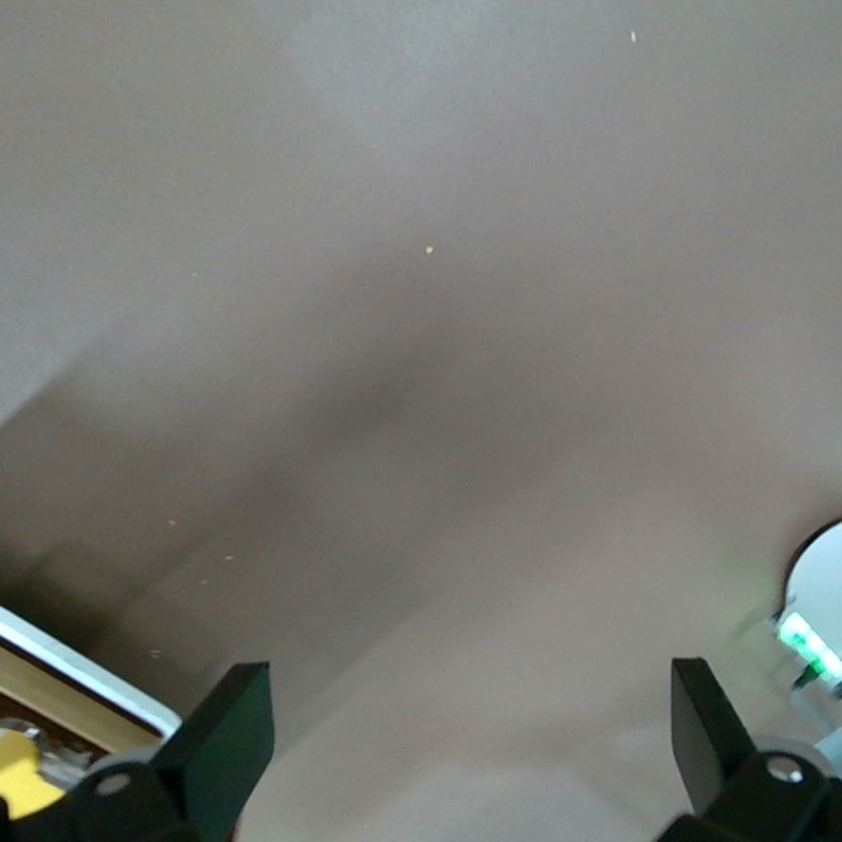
### Is the drawer handle at [57, 656] to the gripper's left or to its right?
left

### Work out how far the drawer handle at [57, 656] is from the camera's viewpoint.
43.0cm

